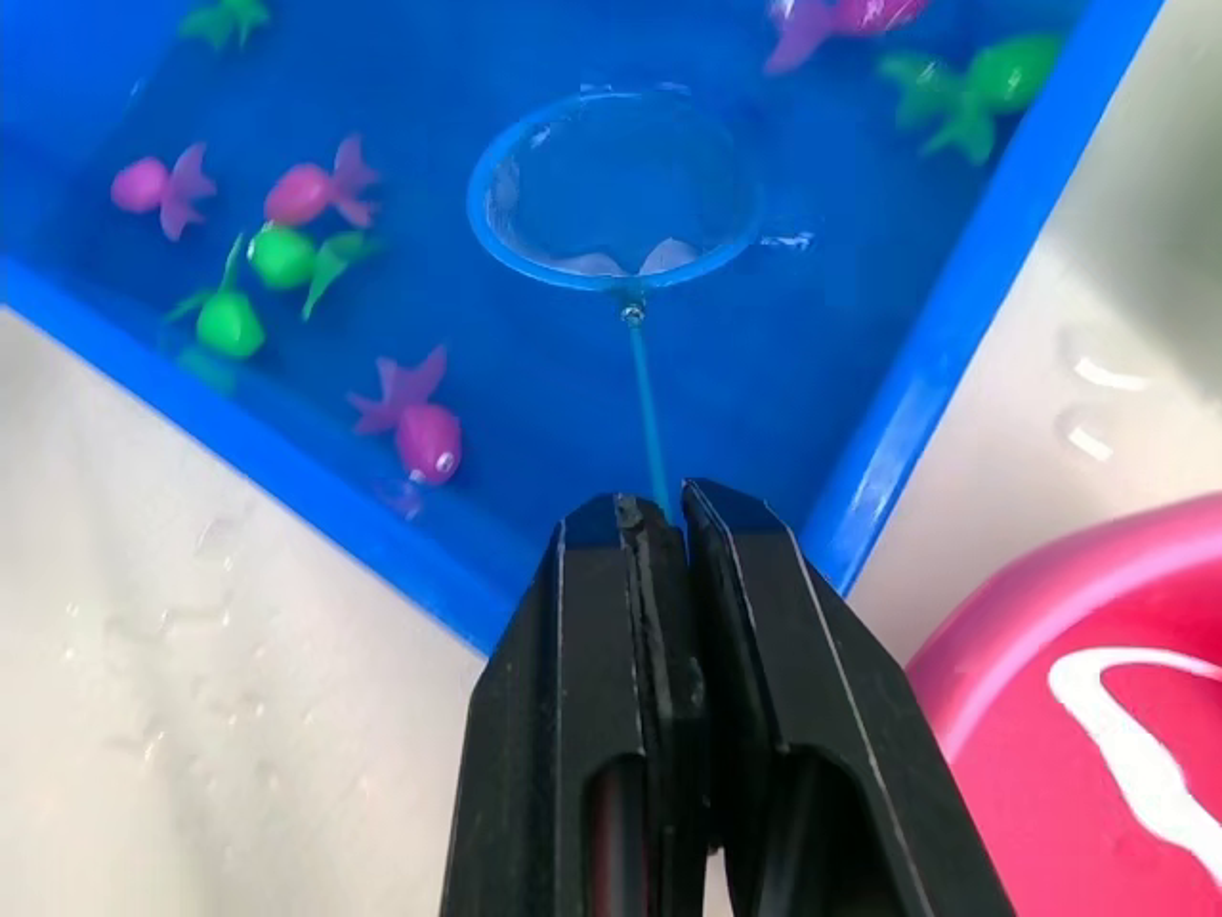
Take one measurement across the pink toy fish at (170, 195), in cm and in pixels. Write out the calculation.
Real size ≈ 3.2 cm
Edges: (122, 209), (214, 184)
Size in pixels = √((214 - 122)² + (209 - 184)²) = 95 px
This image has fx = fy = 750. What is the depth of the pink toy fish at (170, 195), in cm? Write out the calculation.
Depth = focal length × real size / size in pixels = 750 × 3.2 / 95 = 25.3 cm
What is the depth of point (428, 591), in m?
0.119
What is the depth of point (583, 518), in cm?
7.8
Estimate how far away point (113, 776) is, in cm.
23.2
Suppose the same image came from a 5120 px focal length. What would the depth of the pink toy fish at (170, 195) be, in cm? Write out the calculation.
Depth = focal length × real size / size in pixels = 5120 × 3.2 / 95 = 172.5 cm
